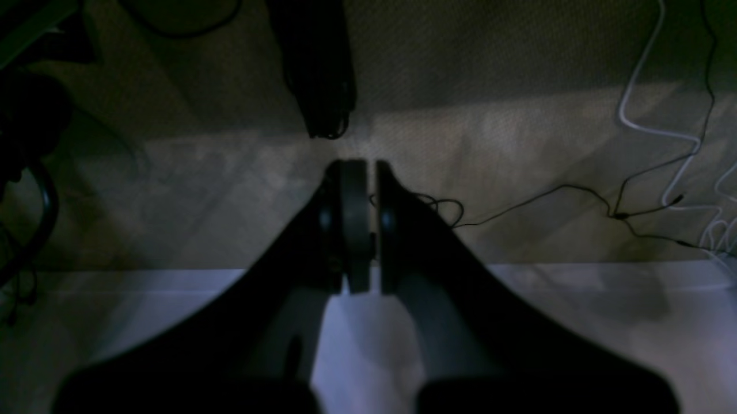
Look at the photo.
(1) how far apart point (x=578, y=93) and point (x=705, y=76)
Measure in centimetres.
Solution: 23.2 centimetres
(2) I want to know how far point (x=349, y=26) is from the camera. Measure in centimetres.
Solution: 55.5 centimetres
(3) Where in the image can you see a black strip? Answer 'can't see it' if you can't see it.
Solution: (x=319, y=69)
